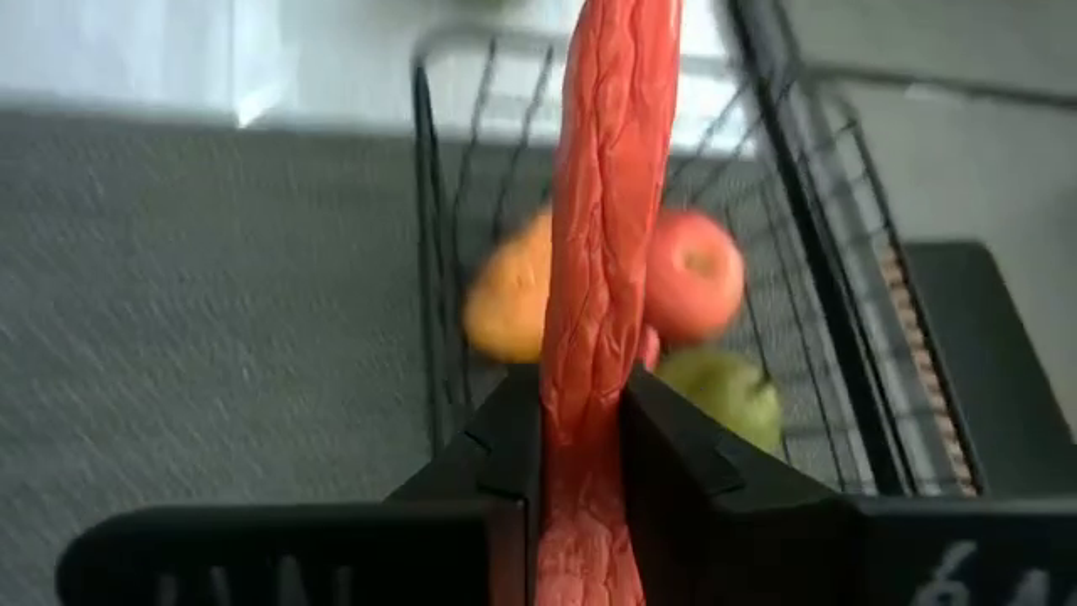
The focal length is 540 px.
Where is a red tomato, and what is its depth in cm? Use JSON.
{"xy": [690, 276], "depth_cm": 28.7}
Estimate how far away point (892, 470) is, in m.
0.350
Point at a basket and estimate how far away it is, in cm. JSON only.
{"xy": [441, 253], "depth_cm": 32.2}
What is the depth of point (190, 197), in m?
0.290
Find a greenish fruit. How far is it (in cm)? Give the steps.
Pixel: (721, 388)
Opposite edges: (677, 350), (781, 425)
Span in pixels = √((781 − 677)² + (425 − 350)²) = 128 px
True span ≈ 6.3 cm
Distance from the camera = focal length × true span ÷ span in pixels = 540 × 6.3 ÷ 128 = 26.6 cm
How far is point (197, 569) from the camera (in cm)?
3.4
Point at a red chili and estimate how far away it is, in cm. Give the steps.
Pixel: (601, 219)
Opposite edges: (548, 299), (644, 305)
Span in pixels = √((644 − 548)² + (305 − 299)²) = 96 px
True span ≈ 1.6 cm
Distance from the camera = focal length × true span ÷ span in pixels = 540 × 1.6 ÷ 96 = 9.0 cm
